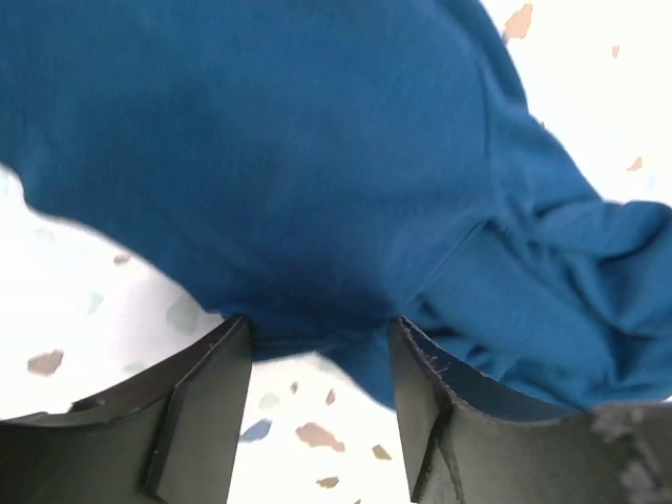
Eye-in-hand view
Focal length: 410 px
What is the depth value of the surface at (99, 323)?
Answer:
Close to 14.4 cm.
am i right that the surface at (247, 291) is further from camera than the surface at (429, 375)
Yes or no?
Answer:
yes
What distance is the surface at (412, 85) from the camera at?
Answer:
The surface at (412, 85) sits about 15.0 cm away.
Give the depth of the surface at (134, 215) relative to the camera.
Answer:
I'd say 13.6 cm.
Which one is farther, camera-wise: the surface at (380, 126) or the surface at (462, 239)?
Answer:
Looks like the surface at (462, 239).
